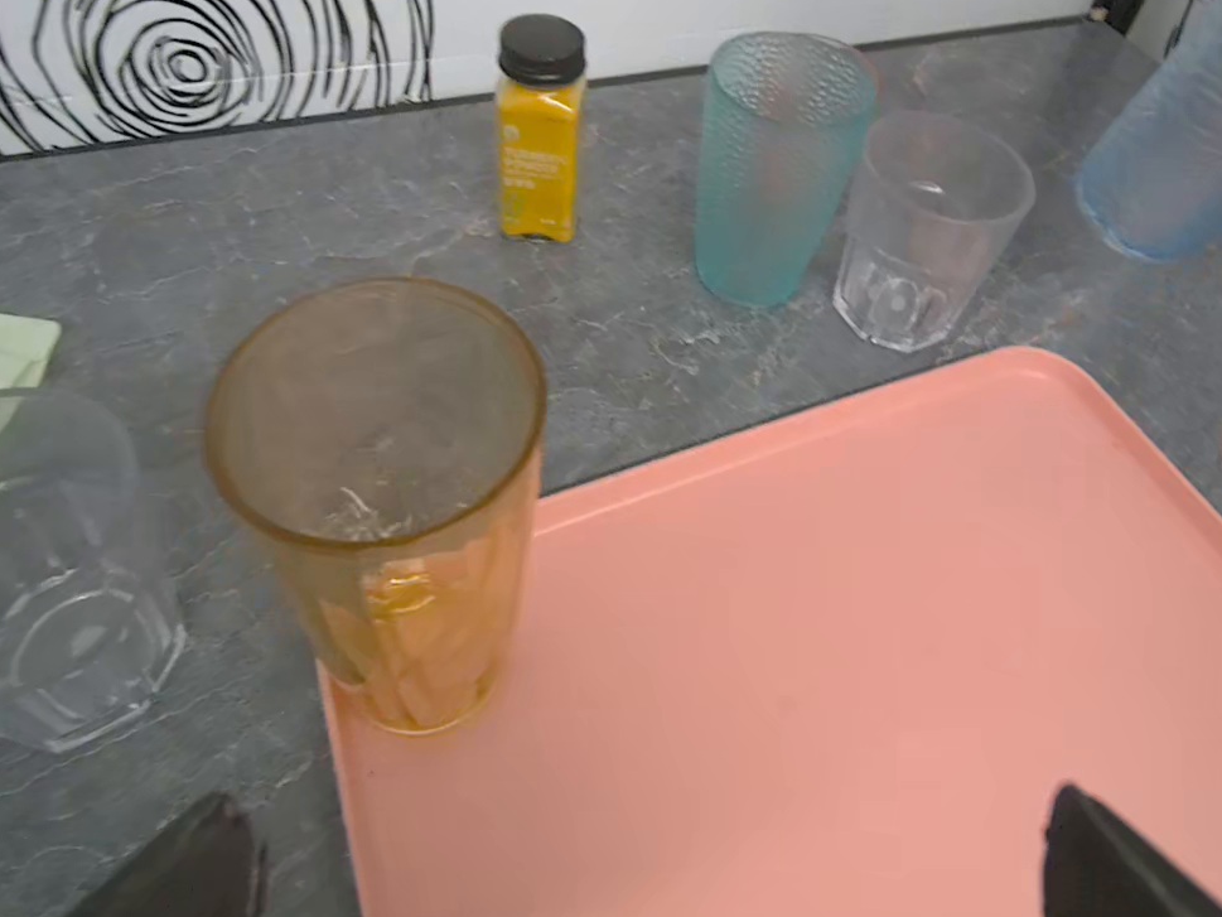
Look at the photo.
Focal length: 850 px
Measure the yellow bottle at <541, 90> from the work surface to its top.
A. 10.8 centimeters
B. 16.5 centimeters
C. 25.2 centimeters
A
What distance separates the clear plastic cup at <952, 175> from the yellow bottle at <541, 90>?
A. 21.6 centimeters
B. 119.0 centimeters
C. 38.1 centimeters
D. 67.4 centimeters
A
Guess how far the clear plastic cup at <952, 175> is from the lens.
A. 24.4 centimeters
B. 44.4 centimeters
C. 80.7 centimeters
B
